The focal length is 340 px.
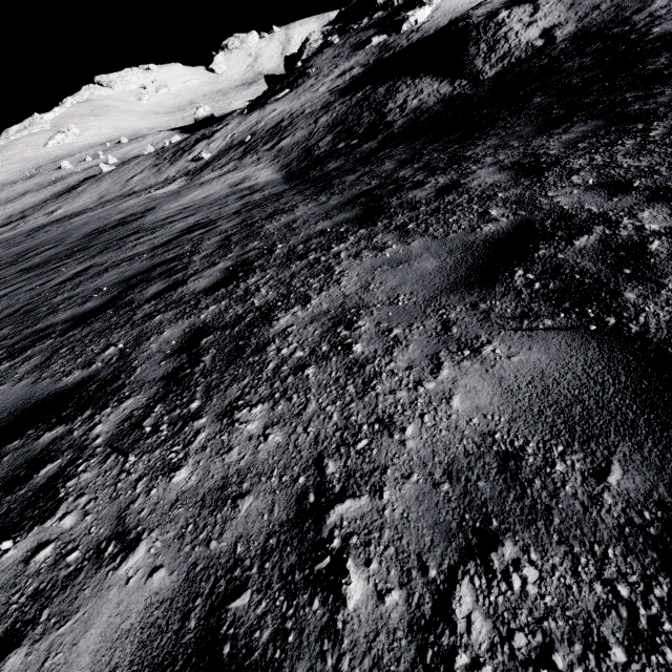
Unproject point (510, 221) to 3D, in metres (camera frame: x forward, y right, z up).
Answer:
(3.18, 1.65, 1.09)

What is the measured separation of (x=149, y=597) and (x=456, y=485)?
1238 millimetres

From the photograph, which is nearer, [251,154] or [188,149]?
[251,154]

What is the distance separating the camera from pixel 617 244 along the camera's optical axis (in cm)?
235

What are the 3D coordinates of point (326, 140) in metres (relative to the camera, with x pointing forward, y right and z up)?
(17.75, -0.53, 10.34)

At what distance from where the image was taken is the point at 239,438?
183 cm

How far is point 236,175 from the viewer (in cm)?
1802

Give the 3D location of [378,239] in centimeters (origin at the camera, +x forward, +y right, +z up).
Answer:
(378, 48, 108)

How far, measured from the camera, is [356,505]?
4.40 feet

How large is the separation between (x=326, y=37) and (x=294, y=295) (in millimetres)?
65194

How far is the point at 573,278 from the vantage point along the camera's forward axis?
217 centimetres

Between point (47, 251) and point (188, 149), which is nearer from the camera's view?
point (47, 251)

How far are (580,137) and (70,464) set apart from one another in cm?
711

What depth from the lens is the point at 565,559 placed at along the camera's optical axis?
1026 millimetres

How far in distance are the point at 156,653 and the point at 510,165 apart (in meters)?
5.96

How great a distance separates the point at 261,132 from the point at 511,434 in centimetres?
3098

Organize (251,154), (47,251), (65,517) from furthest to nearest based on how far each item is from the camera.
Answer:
(251,154), (47,251), (65,517)

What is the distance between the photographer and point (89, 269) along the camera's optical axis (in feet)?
26.3

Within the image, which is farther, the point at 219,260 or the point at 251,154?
the point at 251,154

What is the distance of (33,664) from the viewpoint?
46.9 inches

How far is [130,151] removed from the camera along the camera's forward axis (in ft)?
234

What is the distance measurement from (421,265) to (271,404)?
1813mm

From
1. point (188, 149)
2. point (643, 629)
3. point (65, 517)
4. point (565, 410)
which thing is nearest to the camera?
point (643, 629)
